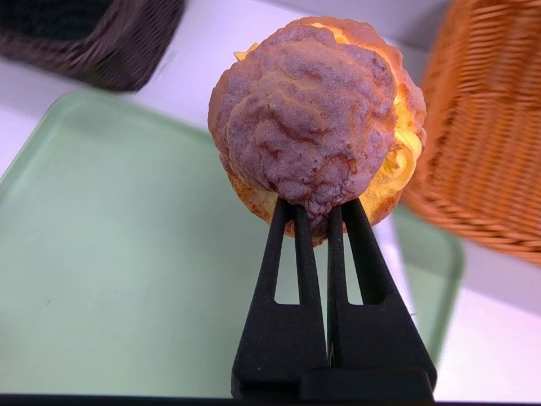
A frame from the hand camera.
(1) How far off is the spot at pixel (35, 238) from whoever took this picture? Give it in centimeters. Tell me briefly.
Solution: Roughly 31 cm from the viewpoint.
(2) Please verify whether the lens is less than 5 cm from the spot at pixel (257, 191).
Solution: no
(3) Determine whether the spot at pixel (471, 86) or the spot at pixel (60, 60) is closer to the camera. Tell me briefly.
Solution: Should be the spot at pixel (60, 60).
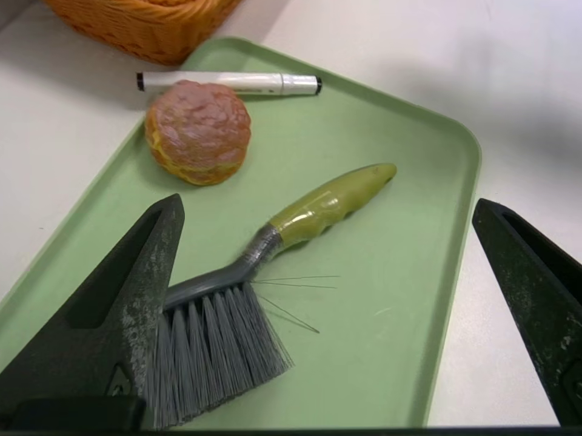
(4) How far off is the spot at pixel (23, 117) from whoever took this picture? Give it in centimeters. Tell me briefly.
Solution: Roughly 32 cm from the viewpoint.
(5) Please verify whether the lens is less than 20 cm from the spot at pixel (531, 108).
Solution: no
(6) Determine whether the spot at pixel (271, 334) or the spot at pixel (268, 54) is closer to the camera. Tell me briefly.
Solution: Should be the spot at pixel (271, 334).
